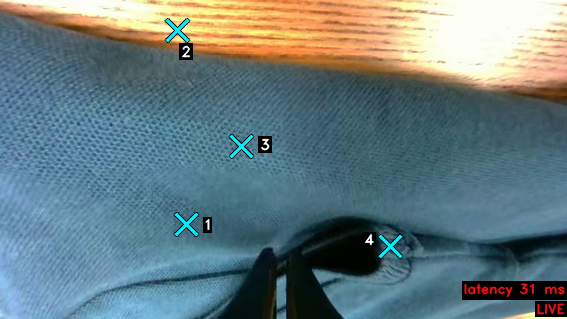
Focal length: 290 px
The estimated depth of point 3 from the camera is 3 in.
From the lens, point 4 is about 4 in away.
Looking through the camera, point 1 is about 3 in away.
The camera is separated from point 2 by 3 in.
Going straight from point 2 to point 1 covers 2 in.
